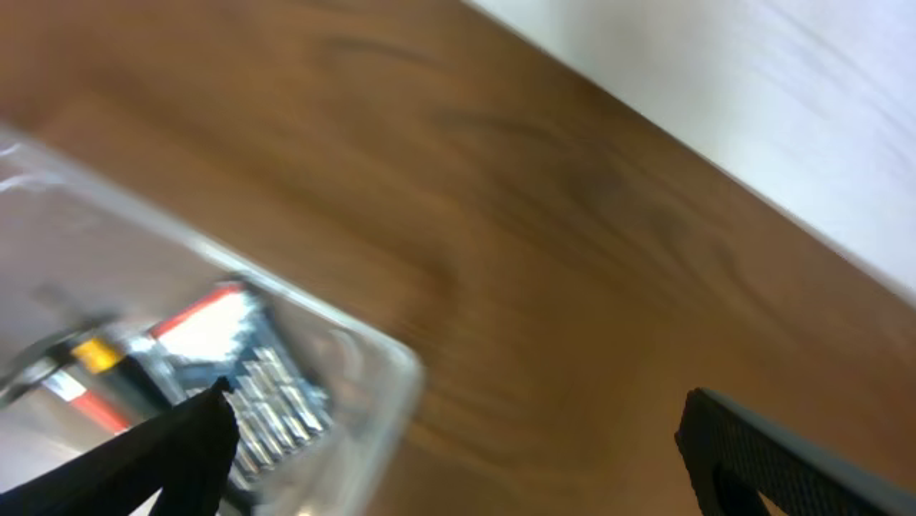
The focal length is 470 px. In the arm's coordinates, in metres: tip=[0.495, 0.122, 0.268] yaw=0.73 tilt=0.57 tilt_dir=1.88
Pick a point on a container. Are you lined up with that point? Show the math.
Container: pixel (90, 242)
Going straight down, the gripper lands at: (363, 331)
Offset right in the picture ≈ -0.188 m
Offset up in the picture ≈ 0.062 m
Picture right, in the arm's axes = (cos(yaw), sin(yaw)) = (cos(0.73), sin(0.73)) = (0.745, 0.667)
Picture up, in the arm's axes = (-sin(yaw), cos(yaw)) = (-0.667, 0.745)
Move = offset right × picture right + offset up × picture up = -0.188 × (0.745, 0.667) + 0.062 × (-0.667, 0.745) = (-0.181, -0.079) m
Goal = tip + move = (0.495, 0.122) + (-0.181, -0.079) = (0.314, 0.043) m
Length of the move = √((-0.181)² + (-0.079)²) = 0.197 m
Lined up (within 0.02 m)? 0.197 ≥ 0.02, so no
